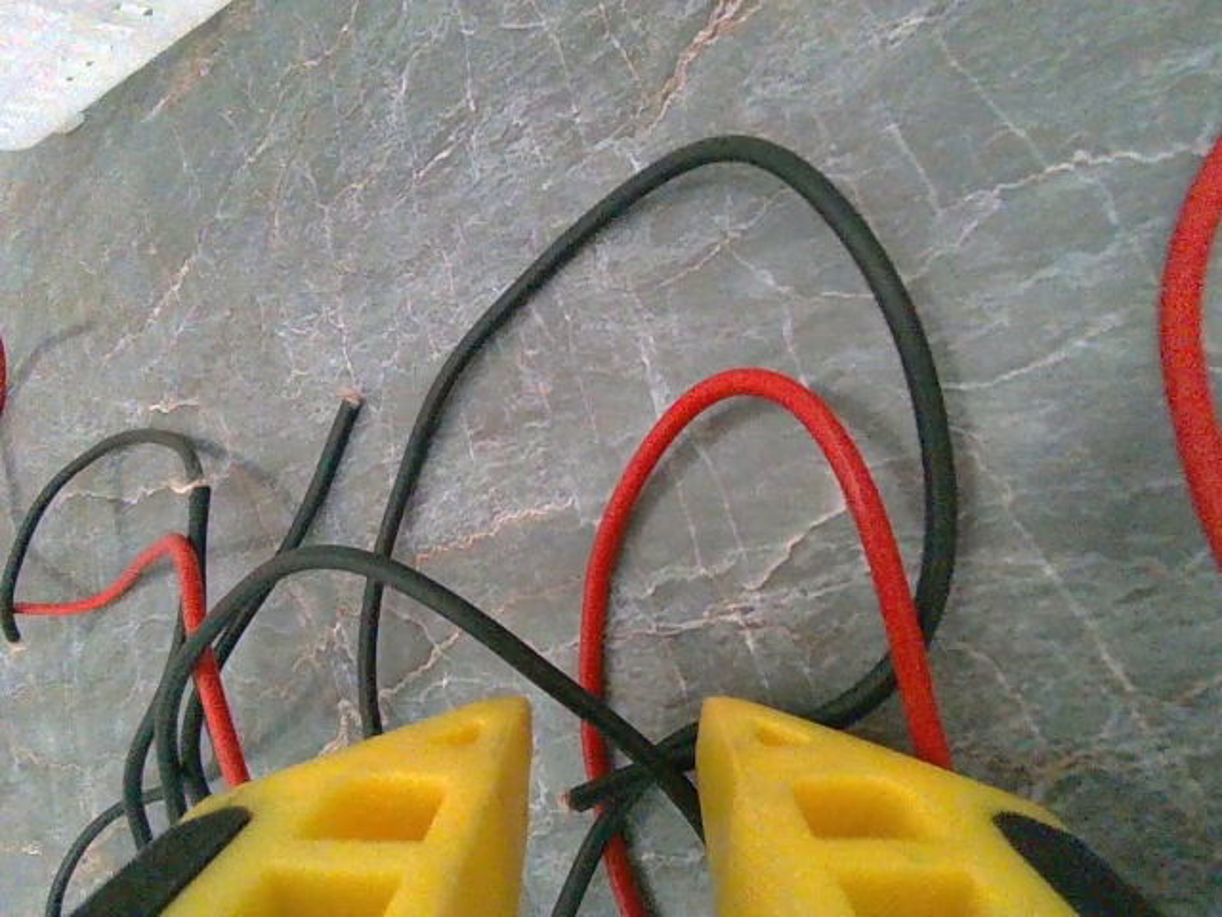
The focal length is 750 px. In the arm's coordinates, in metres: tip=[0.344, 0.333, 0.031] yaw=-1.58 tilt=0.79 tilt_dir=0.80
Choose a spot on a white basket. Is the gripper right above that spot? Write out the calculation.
White basket: pixel (65, 48)
Going straight down, the gripper lands at: (649, 721)
Offset right in the image ≈ -0.140 m
Offset up in the image ≈ 0.130 m
Image right, in the arm's axes = (cos(yaw), sin(yaw)) = (cos(-1.58), sin(-1.58)) = (-0.009, -1.000)
Image up, in the arm's axes = (-sin(yaw), cos(yaw)) = (1.000, -0.009)
Move = offset right × image right + offset up × image up = -0.140 × (-0.009, -1.000) + 0.130 × (1.000, -0.009) = (0.131, 0.139) m
Goal = tip + move = (0.344, 0.333) + (0.131, 0.139) = (0.475, 0.472) m
Distance to move = √(0.131² + 0.139²) = 0.191 m
Lined up (within 0.02 m)? 0.191 ≥ 0.02, so no
